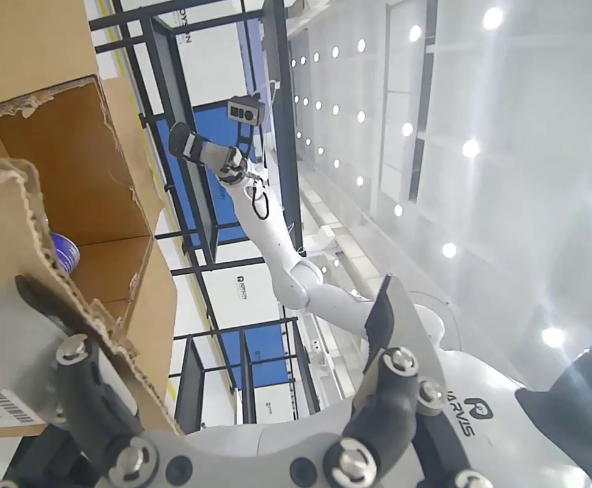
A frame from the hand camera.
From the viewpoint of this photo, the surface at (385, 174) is 535 cm away.
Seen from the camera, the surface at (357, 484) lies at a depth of 5 cm.
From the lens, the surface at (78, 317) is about 8 cm away.
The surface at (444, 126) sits 433 cm from the camera.
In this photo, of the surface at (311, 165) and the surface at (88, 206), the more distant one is the surface at (311, 165).
